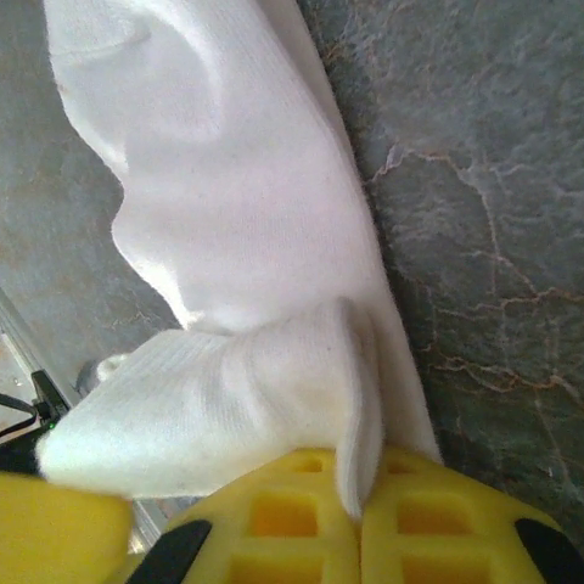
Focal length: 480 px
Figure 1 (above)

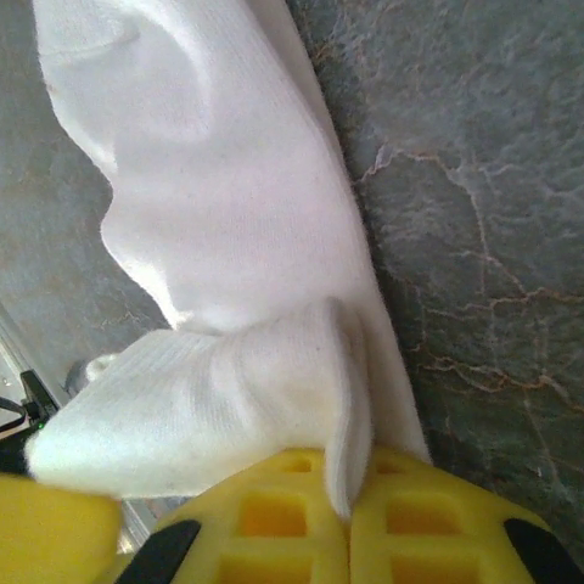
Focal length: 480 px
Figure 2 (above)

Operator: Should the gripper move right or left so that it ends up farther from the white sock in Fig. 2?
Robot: right
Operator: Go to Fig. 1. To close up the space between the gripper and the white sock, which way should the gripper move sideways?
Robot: left
